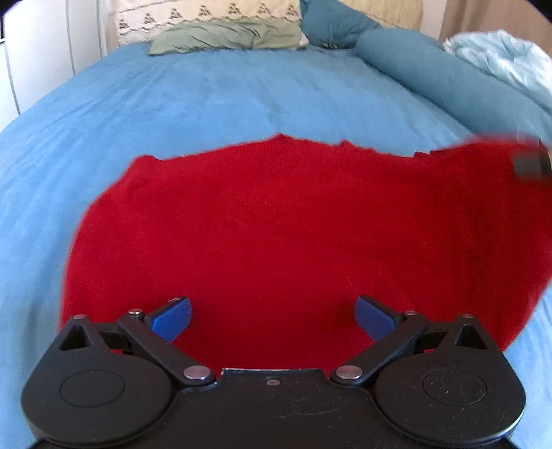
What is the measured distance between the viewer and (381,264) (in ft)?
0.583

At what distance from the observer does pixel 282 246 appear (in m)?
0.181

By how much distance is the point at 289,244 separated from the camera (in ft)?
0.600

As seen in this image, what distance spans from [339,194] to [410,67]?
669mm

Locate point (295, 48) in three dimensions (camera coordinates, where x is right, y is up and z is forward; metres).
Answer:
(0.082, 0.750, 0.798)

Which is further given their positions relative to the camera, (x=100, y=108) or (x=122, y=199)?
(x=100, y=108)

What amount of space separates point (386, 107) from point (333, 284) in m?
0.445

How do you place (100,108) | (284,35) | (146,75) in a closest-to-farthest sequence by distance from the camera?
(100,108) < (146,75) < (284,35)

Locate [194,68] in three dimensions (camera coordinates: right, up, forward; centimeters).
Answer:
(-20.6, 44.6, 53.4)

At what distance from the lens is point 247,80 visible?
0.459 meters

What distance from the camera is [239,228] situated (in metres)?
0.188

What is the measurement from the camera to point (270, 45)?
0.780m

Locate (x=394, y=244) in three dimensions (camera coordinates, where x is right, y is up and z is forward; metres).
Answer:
(0.095, -0.003, 0.188)

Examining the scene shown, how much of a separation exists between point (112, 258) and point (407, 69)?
33.07 inches

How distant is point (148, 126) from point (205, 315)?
0.959 feet

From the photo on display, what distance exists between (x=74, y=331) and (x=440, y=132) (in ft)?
1.879

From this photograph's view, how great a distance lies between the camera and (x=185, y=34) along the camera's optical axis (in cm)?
71.4

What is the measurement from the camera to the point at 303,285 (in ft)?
0.531

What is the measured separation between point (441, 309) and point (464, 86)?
1.927 feet

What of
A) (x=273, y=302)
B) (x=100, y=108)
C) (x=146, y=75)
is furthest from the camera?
(x=146, y=75)

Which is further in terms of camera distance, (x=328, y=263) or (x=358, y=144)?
(x=358, y=144)

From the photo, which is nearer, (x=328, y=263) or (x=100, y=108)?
(x=328, y=263)

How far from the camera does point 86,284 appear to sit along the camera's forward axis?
13.7 cm
